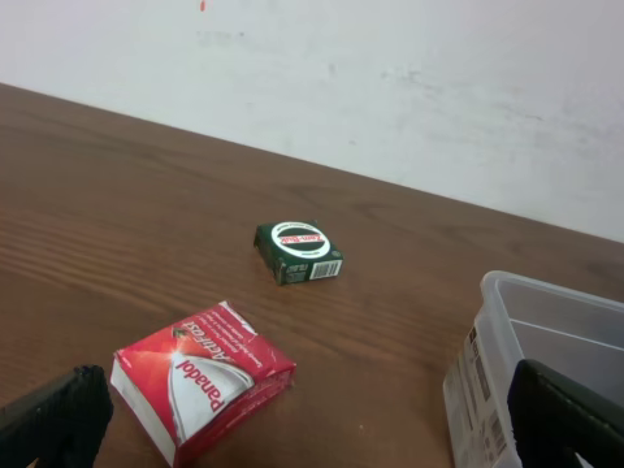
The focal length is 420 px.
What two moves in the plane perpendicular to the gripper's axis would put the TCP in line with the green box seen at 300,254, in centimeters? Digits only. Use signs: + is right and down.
[0.2, 10.8]
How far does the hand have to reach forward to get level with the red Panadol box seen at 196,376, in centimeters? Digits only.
10.8
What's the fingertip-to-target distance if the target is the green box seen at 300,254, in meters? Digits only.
0.281
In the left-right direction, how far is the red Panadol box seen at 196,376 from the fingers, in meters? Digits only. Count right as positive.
-0.057
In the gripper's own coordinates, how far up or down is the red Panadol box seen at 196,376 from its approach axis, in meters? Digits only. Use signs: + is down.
0.104
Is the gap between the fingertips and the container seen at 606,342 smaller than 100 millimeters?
No.
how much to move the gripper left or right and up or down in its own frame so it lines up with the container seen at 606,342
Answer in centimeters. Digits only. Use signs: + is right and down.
[21.6, 12.5]
